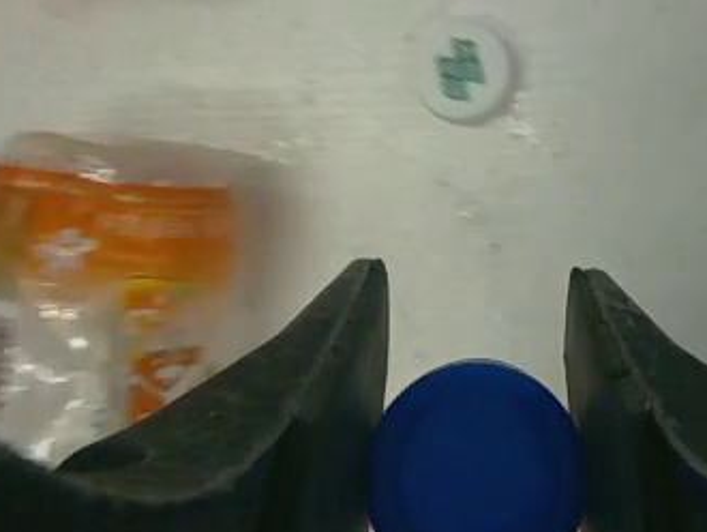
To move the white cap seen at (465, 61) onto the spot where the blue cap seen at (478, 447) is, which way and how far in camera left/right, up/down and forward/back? 0.6 cm to the right, 6.6 cm down and 15.7 cm back.
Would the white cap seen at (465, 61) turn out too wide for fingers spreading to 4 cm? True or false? False.
